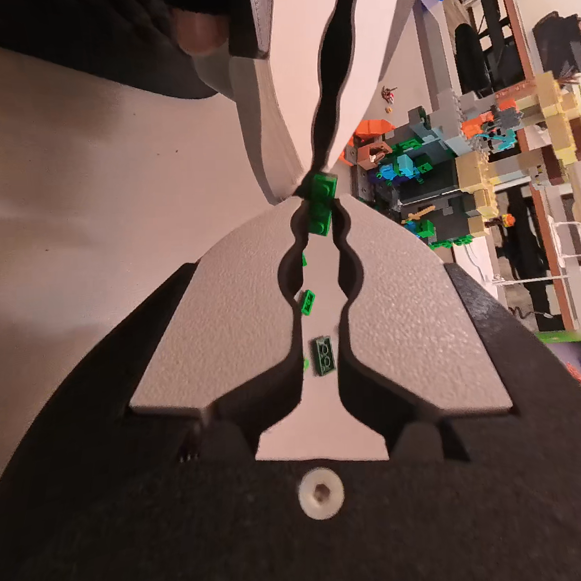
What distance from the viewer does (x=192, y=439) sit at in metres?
0.07

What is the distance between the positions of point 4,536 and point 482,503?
6.1 cm

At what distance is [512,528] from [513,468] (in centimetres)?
1.1

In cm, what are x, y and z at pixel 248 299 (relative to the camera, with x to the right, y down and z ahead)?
(-0.9, 0.1, 8.7)

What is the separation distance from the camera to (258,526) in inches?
2.07

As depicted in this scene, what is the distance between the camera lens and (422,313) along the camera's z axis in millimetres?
81

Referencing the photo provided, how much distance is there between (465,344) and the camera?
0.245ft

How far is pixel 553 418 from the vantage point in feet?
0.21

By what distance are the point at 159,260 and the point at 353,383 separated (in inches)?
5.78

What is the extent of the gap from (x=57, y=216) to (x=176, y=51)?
0.344 ft

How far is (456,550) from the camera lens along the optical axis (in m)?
0.05

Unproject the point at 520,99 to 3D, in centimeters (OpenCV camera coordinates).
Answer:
(19.4, -16.1, 28.3)

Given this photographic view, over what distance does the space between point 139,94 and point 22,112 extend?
57 millimetres

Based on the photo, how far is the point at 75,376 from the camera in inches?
2.97

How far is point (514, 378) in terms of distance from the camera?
0.225 feet

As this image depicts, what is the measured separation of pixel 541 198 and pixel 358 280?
1.79 meters

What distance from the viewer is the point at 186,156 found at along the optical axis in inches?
8.33

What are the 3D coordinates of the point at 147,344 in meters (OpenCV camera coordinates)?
(-0.027, 0.009, 0.079)
